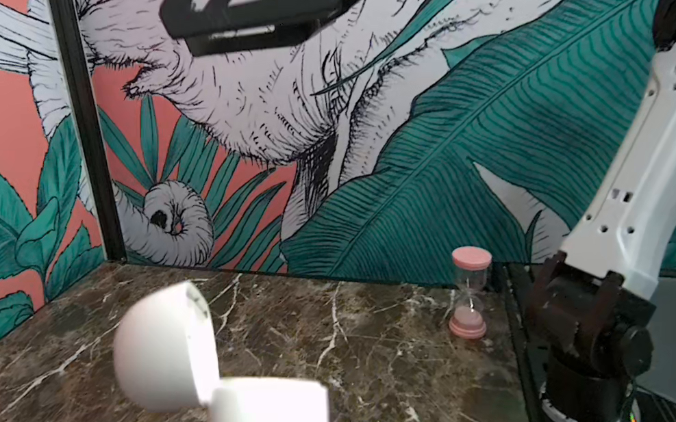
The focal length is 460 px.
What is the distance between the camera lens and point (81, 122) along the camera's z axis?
2.696 ft

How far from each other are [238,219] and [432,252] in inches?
13.71

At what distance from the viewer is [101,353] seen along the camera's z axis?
1.938 feet

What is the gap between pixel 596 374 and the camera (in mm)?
441

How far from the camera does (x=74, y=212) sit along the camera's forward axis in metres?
0.819

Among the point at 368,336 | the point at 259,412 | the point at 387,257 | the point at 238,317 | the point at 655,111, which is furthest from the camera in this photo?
the point at 387,257

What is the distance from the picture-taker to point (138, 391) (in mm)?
80

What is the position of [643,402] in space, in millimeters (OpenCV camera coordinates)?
(300, 181, 517)

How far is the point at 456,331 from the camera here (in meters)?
0.623

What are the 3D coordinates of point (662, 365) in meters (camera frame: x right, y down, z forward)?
(0.346, 0.159, 0.566)

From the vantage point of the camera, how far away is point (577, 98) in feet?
2.270

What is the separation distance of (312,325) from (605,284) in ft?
1.154

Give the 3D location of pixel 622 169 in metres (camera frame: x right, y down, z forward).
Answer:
(0.235, -0.032, 0.437)

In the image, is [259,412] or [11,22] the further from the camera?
[11,22]

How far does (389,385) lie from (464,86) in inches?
16.18

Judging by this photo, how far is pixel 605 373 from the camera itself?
0.435 m

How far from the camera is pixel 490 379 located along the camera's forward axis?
0.550 m

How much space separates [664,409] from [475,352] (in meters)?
0.175

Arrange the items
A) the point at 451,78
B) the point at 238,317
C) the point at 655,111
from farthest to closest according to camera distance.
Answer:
the point at 451,78 > the point at 238,317 > the point at 655,111

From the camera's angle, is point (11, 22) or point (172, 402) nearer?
point (172, 402)

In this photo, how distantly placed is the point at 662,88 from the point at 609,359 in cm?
21.3

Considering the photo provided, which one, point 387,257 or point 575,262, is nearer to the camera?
point 575,262

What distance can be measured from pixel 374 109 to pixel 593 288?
0.408 m
